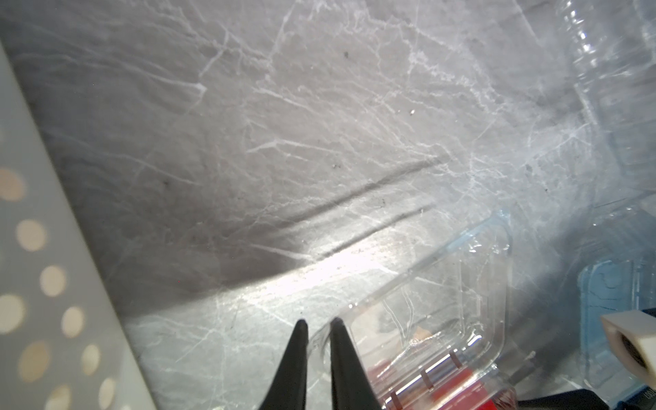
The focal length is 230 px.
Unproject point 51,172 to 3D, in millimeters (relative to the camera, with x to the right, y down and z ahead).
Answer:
(-98, -10, 82)

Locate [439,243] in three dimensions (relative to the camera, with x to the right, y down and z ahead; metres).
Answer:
(0.072, 0.024, 0.142)

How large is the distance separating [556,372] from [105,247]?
1.147 ft

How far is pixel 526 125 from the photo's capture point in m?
0.14

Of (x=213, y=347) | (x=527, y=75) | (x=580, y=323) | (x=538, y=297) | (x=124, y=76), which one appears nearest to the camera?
(x=124, y=76)

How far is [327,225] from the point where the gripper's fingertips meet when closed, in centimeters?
4.6

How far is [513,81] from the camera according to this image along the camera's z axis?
5.26 inches

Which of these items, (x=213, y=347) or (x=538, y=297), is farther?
(x=538, y=297)

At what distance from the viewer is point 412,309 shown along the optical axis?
0.478ft

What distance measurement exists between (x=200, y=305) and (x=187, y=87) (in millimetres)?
90

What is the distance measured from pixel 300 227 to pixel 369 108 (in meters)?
0.07

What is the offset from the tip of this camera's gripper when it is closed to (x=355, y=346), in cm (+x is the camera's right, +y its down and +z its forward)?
(2.0, 3.2, 4.4)

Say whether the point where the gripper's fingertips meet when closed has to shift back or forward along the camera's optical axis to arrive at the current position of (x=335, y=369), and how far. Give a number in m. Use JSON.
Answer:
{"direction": "back", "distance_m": 0.025}

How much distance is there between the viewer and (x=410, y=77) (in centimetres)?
11.5

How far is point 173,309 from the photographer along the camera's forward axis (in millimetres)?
106

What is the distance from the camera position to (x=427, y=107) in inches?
4.77

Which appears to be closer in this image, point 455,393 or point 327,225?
point 327,225

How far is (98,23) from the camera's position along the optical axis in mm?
80

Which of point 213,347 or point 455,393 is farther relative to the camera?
point 455,393

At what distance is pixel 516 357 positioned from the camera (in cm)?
18.8

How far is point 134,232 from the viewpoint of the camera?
0.10m

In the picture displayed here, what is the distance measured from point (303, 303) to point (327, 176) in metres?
0.07

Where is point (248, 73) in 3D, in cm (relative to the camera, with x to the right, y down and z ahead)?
(-3.1, -5.0, 9.5)

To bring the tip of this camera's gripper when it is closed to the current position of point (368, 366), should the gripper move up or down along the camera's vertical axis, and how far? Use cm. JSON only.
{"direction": "down", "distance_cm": 4.7}

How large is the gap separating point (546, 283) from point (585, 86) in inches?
5.29

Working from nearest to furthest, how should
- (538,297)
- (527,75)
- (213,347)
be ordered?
(213,347), (527,75), (538,297)

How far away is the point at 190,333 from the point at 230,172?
75 mm
